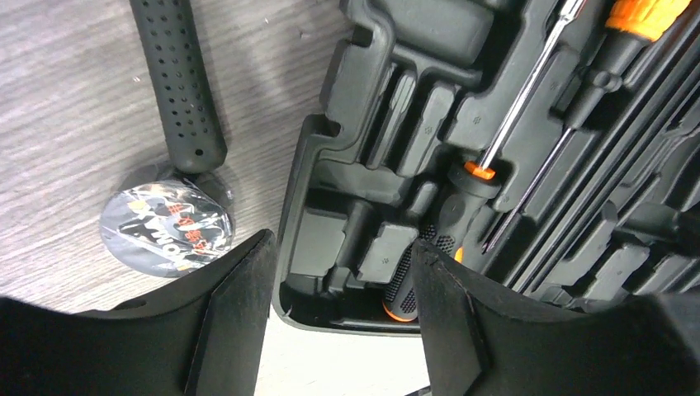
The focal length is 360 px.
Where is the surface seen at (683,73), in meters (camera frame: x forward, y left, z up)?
(0.158, -0.149, 0.056)

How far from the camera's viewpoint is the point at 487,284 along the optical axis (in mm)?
91

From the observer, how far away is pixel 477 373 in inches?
2.75

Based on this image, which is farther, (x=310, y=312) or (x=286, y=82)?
(x=310, y=312)

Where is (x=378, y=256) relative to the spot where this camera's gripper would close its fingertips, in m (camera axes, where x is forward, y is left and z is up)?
(0.029, -0.017, -0.010)

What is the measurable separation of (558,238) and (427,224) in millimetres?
81

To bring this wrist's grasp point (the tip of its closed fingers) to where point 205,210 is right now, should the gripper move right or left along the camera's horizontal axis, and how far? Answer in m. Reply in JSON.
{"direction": "left", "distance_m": 0.059}

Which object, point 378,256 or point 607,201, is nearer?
point 378,256

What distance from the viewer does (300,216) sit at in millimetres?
153

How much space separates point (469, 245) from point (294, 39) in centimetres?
13.4

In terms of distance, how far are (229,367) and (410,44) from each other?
0.403ft

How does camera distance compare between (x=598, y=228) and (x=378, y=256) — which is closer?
(x=378, y=256)

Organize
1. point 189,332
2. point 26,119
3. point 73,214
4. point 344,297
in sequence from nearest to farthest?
1. point 189,332
2. point 26,119
3. point 73,214
4. point 344,297

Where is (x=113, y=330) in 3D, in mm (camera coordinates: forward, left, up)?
(46, 31, -17)

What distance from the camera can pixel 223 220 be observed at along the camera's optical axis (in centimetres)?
15.7

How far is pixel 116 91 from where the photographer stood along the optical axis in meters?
0.137

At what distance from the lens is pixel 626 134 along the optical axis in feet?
0.561

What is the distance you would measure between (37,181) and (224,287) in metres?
0.121

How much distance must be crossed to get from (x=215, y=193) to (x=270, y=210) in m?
0.032

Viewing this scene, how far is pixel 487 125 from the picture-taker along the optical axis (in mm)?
153

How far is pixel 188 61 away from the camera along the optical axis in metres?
0.125

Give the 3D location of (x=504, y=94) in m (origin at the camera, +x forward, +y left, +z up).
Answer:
(0.147, -0.064, 0.043)

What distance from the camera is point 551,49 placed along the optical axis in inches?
5.57

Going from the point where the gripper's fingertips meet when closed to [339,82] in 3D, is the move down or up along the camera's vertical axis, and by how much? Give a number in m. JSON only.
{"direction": "up", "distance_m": 0.059}

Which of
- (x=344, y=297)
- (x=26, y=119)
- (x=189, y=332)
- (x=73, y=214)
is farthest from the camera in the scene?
(x=344, y=297)

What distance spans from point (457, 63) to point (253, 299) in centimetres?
11.7

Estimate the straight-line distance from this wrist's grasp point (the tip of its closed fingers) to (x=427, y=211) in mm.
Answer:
51
